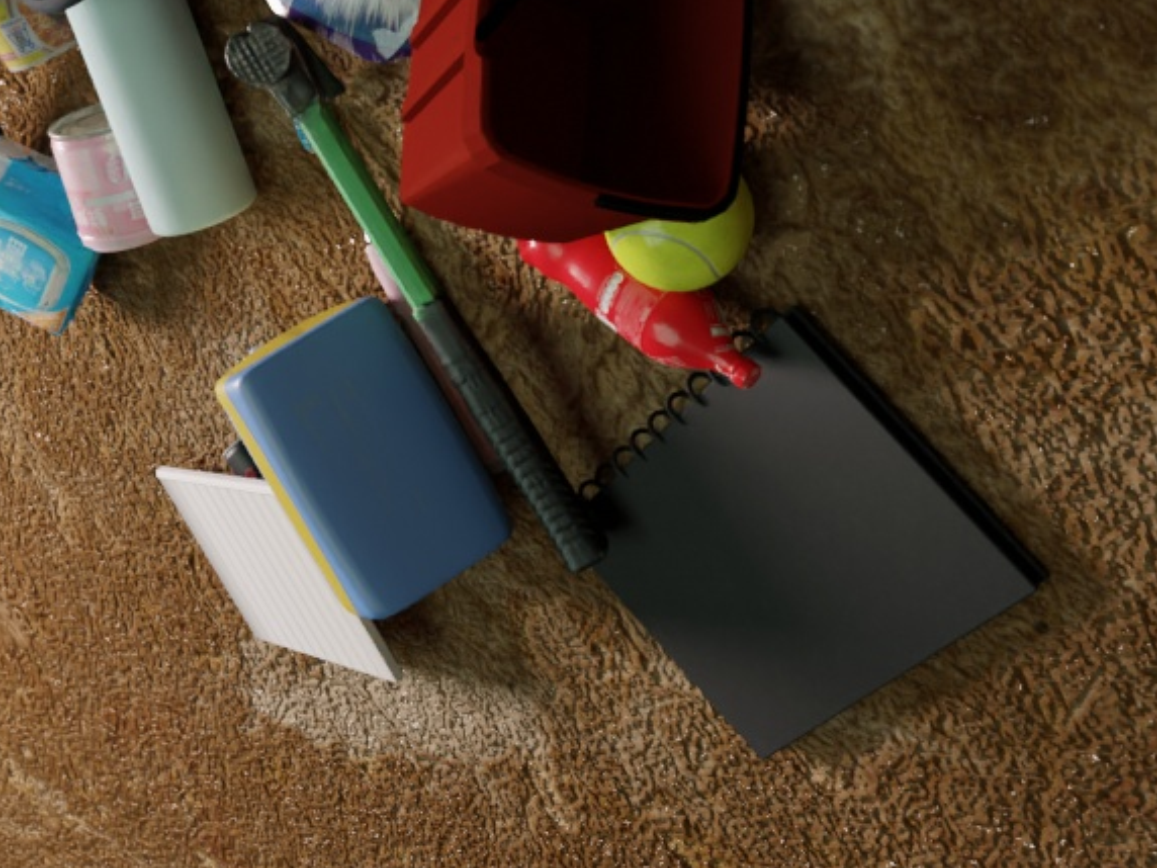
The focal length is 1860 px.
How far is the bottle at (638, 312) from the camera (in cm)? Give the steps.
Edges: (517, 243), (760, 374)
Real span ≈ 12.8 cm
Span in pixels = √((760 − 517)² + (374 − 243)²) = 276 px
Distance = focal length × real span ÷ span in pixels = 1860 × 12.8 ÷ 276 = 86.3 cm
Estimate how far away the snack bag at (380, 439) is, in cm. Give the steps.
Edges: (291, 329), (444, 584)
Real span ≈ 17.0 cm
Span in pixels = √((444 − 291)² + (584 − 329)²) = 297 px
Distance = focal length × real span ÷ span in pixels = 1860 × 17.0 ÷ 297 = 106.5 cm
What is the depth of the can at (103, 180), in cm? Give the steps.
Edges: (66, 115), (126, 251)
Real span ≈ 9.0 cm
Span in pixels = √((126 − 66)² + (251 − 115)²) = 149 px
Distance = focal length × real span ÷ span in pixels = 1860 × 9.0 ÷ 149 = 112.3 cm
